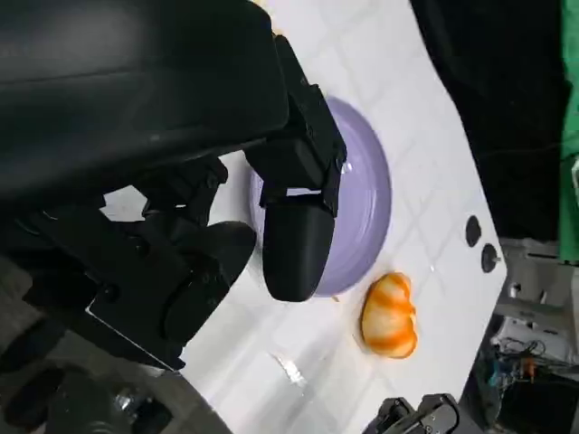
**Question:** the camera and point (560, 281) more than 200 cm apart? Answer yes or no.
**Answer:** Yes

**Question:** Tell which is farther away: the plate @ (363, 204) or point (464, 197).
**Answer:** Point (464, 197)

**Question:** Find the real distance, not the image one, between point (360, 53) and the plate @ (363, 204). A rough figure will do.
**Answer:** 18 cm

**Question:** does point (16, 326) exceed 180 cm in distance from the camera
Answer yes or no.
**Answer:** No

**Question:** Measure the straight-line distance from point (464, 197) to point (468, 161). A rough figure will do.
**Answer:** 6 cm

**Question:** Does point (360, 53) sit beyond the 80 cm mark from the camera? Answer yes or no.
**Answer:** No

**Question:** how far is it point (552, 385) to point (560, 281)
A rough figure will do.
**Answer:** 99 cm

**Question:** Estimate the true distance between point (367, 206) and point (16, 326). A rough figure will do.
**Answer:** 77 cm

